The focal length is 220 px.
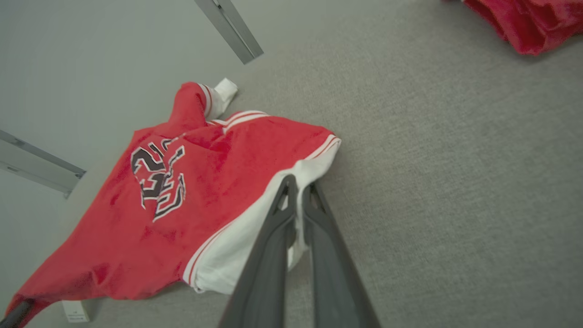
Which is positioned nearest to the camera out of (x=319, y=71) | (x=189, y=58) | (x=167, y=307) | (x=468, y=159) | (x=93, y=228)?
(x=468, y=159)

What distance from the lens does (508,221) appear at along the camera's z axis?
128 millimetres

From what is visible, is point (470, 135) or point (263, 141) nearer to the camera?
point (470, 135)

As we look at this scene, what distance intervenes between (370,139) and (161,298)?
0.251 m

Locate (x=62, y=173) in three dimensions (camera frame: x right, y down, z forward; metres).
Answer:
(-1.075, 0.051, 1.019)

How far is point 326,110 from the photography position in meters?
0.231

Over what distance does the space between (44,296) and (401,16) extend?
1.668ft

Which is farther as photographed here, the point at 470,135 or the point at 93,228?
the point at 93,228

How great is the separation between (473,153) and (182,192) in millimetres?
250

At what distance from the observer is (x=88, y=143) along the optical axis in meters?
0.929

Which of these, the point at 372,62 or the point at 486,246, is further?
the point at 372,62

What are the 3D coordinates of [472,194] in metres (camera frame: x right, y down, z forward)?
(0.117, 0.020, 0.142)

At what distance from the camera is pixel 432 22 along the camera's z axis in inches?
8.95

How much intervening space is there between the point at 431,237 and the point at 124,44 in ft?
2.768

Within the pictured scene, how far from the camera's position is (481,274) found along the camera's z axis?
4.90 inches

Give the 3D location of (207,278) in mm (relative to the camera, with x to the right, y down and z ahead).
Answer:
(-55, 76, 147)

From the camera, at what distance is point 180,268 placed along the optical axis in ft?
0.665

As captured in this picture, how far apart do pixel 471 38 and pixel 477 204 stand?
0.156 metres

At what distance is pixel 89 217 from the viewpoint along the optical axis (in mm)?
316

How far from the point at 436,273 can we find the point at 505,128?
0.109m

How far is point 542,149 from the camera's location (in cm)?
13.4

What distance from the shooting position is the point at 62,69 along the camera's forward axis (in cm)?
66.2

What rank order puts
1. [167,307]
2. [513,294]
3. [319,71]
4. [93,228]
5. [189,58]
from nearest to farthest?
[513,294] → [167,307] → [319,71] → [93,228] → [189,58]
